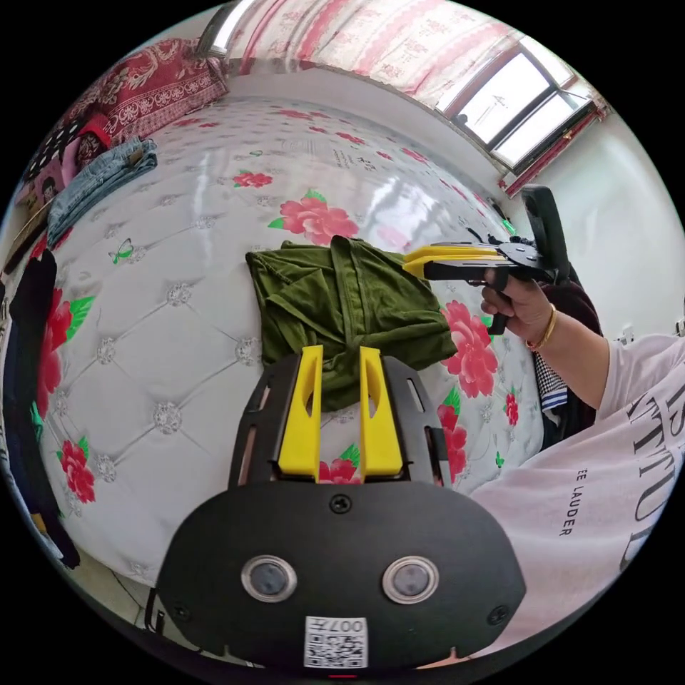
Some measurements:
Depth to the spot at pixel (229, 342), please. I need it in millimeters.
about 209 mm
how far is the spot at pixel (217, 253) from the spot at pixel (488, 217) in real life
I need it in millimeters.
about 1656 mm
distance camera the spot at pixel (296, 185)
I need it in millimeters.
about 353 mm
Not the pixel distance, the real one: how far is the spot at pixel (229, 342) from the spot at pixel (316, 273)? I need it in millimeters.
about 134 mm
